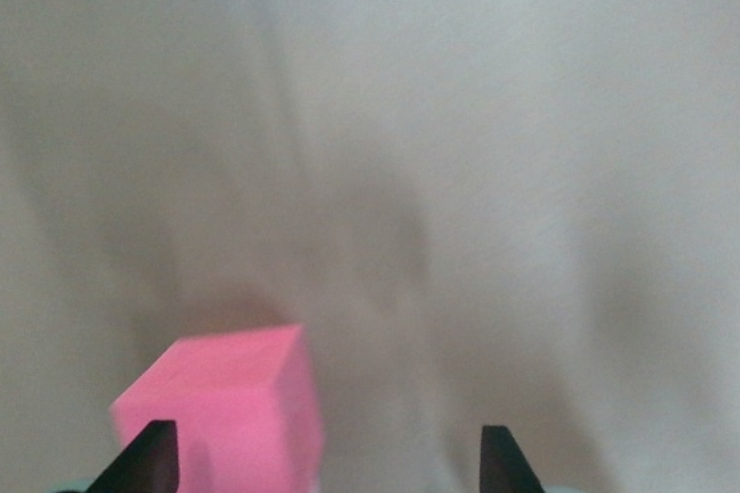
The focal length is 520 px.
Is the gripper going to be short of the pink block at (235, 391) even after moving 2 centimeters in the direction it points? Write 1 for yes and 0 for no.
0
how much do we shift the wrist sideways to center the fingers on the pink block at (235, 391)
Looks like 3.2 centimeters to the left.
